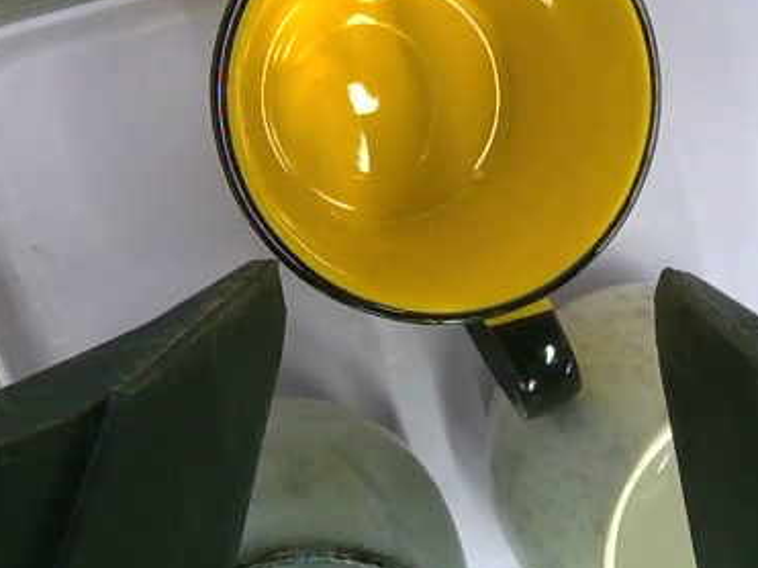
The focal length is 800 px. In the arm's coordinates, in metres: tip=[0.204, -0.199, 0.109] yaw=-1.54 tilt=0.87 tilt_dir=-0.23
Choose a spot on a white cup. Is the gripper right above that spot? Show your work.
White cup: at (585, 475)
Spot straight below the gripper: (421, 256)
Gap right in the picture ≈ 0.034 m
Gap up in the picture ≈ -0.048 m
Picture right, in the arm's axes = (cos(yaw), sin(yaw)) = (cos(-1.54), sin(-1.54)) = (0.031, -1.000)
Picture up, in the arm's axes = (-sin(yaw), cos(yaw)) = (1.000, 0.031)
Move = gap right × picture right + gap up × picture up = 0.034 × (0.031, -1.000) + (-0.048) × (1.000, 0.031) = (-0.047, -0.035) m
New position = tip + move = (0.204, -0.199) + (-0.047, -0.035) = (0.157, -0.234) m
Length of the move = √((-0.047)² + (-0.035)²) = 0.059 m
Lined up (within 0.02 m)? 0.059 ≥ 0.02, so no
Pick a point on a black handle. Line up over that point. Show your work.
Black handle: at (526, 350)
Spot straight below the gripper: (421, 256)
Gap right in the picture ≈ 0.019 m
Gap up in the picture ≈ -0.019 m
Picture right, in the arm's axes = (cos(yaw), sin(yaw)) = (cos(-1.54), sin(-1.54)) = (0.031, -1.000)
Picture up, in the arm's axes = (-sin(yaw), cos(yaw)) = (1.000, 0.031)
Move = gap right × picture right + gap up × picture up = 0.019 × (0.031, -1.000) + (-0.019) × (1.000, 0.031) = (-0.018, -0.020) m
New position = tip + move = (0.204, -0.199) + (-0.018, -0.020) = (0.186, -0.219) m
Length of the move = √((-0.018)² + (-0.020)²) = 0.027 m
Lined up to begin with (within 0.02 m)? 0.027 ≥ 0.02, so no
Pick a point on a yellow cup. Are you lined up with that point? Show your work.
Yellow cup: at (434, 97)
Spot straight below the gripper: (421, 256)
Gap right in the picture ≈ 0.013 m
Gap up in the picture ≈ 0.040 m
Picture right, in the arm's axes = (cos(yaw), sin(yaw)) = (cos(-1.54), sin(-1.54)) = (0.031, -1.000)
Picture up, in the arm's axes = (-sin(yaw), cos(yaw)) = (1.000, 0.031)
Move = gap right × picture right + gap up × picture up = 0.013 × (0.031, -1.000) + 0.040 × (1.000, 0.031) = (0.040, -0.012) m
New position = tip + move = (0.204, -0.199) + (0.040, -0.012) = (0.244, -0.211) m
Length of the move = √(0.040² + (-0.012)²) = 0.042 m
Lined up (within 0.02 m)? 0.042 ≥ 0.02, so no
